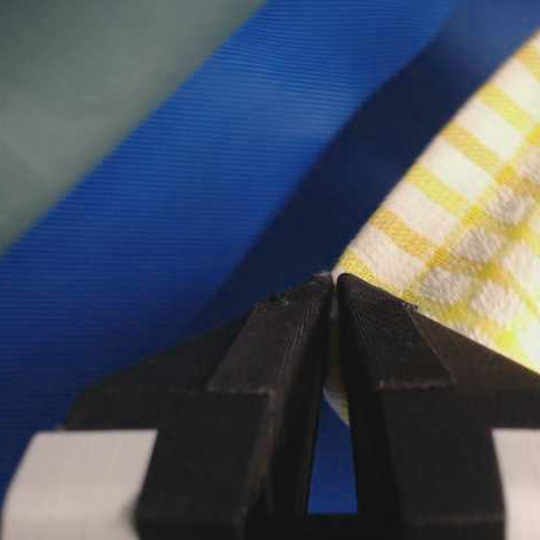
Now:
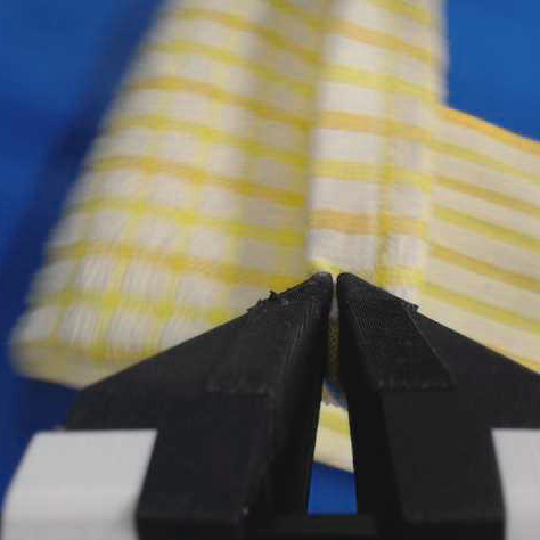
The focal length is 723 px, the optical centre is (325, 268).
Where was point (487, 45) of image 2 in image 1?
out of view
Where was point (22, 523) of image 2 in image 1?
on the gripper
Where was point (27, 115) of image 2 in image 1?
out of view
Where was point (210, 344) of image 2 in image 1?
on the gripper
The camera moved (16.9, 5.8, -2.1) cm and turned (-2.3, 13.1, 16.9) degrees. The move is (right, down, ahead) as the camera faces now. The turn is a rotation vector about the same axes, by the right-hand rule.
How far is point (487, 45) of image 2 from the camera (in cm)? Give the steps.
In image 1: out of view, so can't triangulate
Depth by eye ≈ 27.1 cm
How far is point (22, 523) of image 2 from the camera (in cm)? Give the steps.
In image 1: it moves with the camera, so can't triangulate
Depth by eye ≈ 6.3 cm
